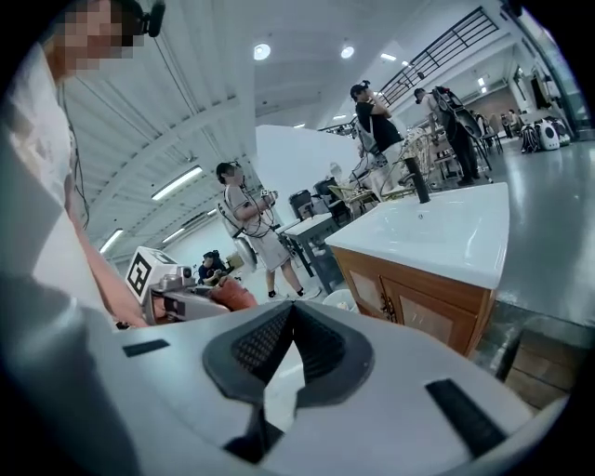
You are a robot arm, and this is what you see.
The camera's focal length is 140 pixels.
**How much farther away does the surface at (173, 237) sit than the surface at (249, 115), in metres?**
1.80 m

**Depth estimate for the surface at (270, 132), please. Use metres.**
3.25 m

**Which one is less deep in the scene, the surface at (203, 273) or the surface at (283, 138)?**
The surface at (203, 273)

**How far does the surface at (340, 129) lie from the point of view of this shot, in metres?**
4.10 m

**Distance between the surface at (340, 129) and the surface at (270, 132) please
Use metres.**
2.59 m

